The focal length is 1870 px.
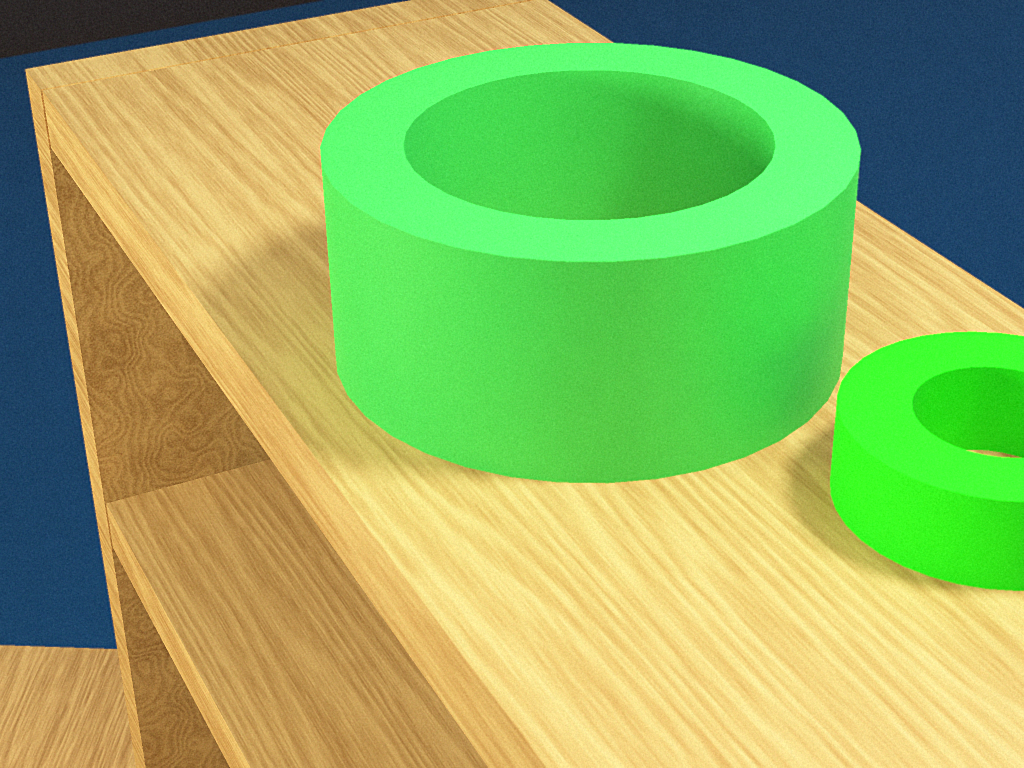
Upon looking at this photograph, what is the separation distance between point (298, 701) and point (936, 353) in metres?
0.236

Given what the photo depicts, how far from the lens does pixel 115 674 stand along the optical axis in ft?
2.591

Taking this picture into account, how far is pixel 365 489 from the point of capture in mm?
361

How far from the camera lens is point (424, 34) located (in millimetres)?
573

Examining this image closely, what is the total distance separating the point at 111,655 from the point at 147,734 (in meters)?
0.142

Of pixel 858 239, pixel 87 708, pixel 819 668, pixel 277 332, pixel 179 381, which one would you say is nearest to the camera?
pixel 819 668

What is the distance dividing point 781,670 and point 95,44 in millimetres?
3302

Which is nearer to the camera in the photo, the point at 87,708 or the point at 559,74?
the point at 559,74

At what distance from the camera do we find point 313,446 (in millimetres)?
374

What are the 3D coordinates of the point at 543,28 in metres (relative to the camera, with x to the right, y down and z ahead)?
(0.010, -0.109, 0.576)

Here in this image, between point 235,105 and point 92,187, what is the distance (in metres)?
0.048

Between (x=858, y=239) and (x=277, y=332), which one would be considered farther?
(x=858, y=239)

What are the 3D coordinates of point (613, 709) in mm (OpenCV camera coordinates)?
(17, 53, 305)

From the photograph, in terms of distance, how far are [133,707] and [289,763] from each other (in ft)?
0.574

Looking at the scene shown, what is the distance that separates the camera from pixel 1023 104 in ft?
10.270

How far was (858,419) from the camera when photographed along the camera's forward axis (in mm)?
344

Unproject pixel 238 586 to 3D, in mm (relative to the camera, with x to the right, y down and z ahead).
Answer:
(-84, 62, 573)

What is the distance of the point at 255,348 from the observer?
16.09 inches

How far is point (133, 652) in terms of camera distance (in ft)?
2.119

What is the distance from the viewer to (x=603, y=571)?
1.106ft

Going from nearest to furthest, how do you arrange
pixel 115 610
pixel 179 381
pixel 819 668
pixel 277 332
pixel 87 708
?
pixel 819 668
pixel 277 332
pixel 179 381
pixel 115 610
pixel 87 708

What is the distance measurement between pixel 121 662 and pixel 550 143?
12.57 inches
